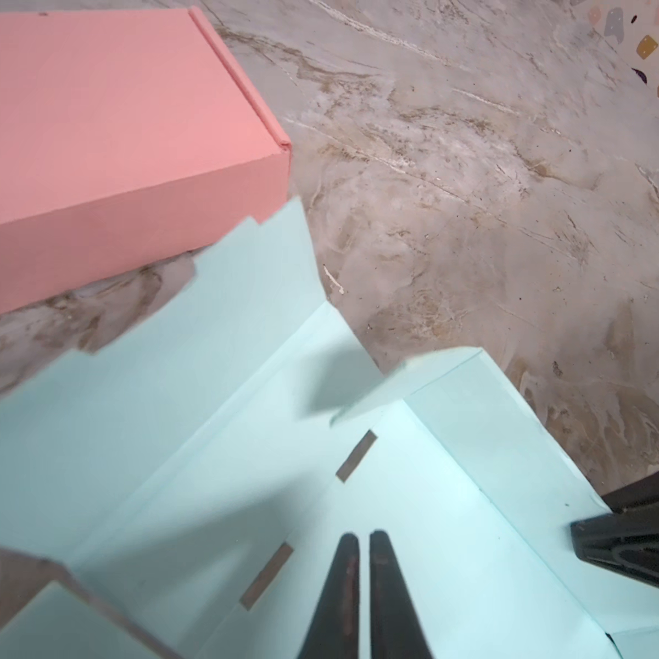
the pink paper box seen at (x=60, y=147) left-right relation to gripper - left
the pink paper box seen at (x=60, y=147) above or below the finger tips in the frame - above
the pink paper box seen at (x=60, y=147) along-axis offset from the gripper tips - 101 mm
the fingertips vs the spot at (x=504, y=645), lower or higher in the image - higher
